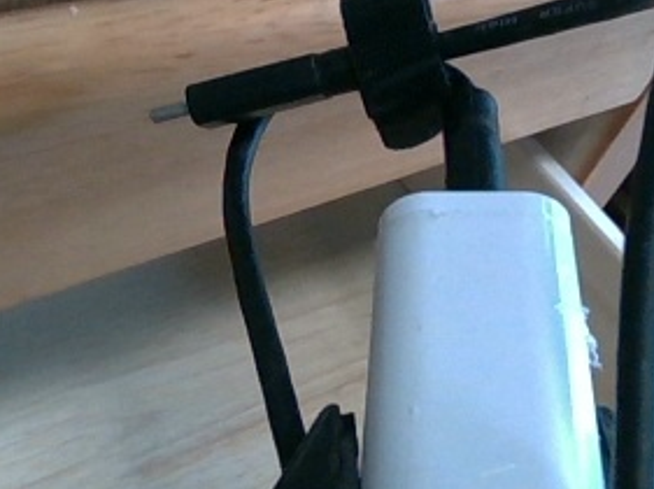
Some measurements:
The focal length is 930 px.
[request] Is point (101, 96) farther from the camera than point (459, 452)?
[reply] yes
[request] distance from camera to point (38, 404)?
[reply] From the look of it, point (38, 404) is 0.32 metres from the camera.
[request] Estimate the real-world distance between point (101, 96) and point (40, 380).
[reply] As the crow flies, point (101, 96) to point (40, 380) is 0.20 metres.
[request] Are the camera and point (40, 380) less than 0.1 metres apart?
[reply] no
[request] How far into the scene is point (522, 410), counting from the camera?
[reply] The depth at point (522, 410) is 0.09 metres.
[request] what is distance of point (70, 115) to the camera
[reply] Along the camera's viewing axis, point (70, 115) is 0.15 metres out.
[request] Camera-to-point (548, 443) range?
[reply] Point (548, 443) sits 0.08 metres from the camera.
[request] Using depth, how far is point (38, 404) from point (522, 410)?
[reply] The real-world distance between point (38, 404) and point (522, 410) is approximately 0.27 metres.
